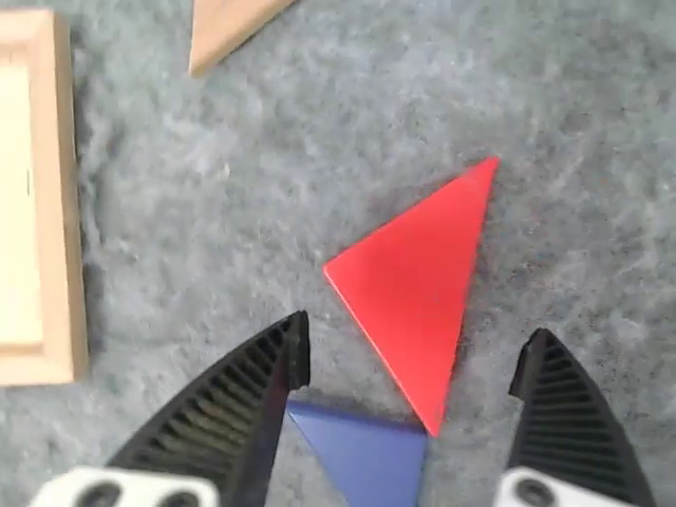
The red triangle at 419,279 is how far from the dark blue triangle at 363,453? (in cm) Roughly is fine. Tell me briefly. Answer: Close to 6 centimetres.
From the camera, how far is the spot at 327,404? (in cm) Roughly is fine. Answer in a sentence. Answer: It's roughly 17 centimetres from the lens.
What is the distance between the spot at 432,95 and the tan triangle at 227,26, measured point to point? (in cm) Roughly is fine. Tell me briefly. Answer: Roughly 7 centimetres.
What depth does the camera see the dark blue triangle at 363,453 at? (in cm) Roughly is fine. Tell me briefly. Answer: Looks like 16 centimetres.
What distance is the red triangle at 419,279 from the camera at? (in cm) Roughly is fine. Tell me briefly. Answer: Around 16 centimetres.
depth from camera for the tan triangle at 227,26
(in cm) Roughly is fine. Answer in a sentence. Answer: The camera is 16 centimetres from the tan triangle at 227,26.
Need depth of the spot at 393,92 from the camera. (in cm) Roughly is fine. Tell me briefly. Answer: Depth: 16 centimetres.
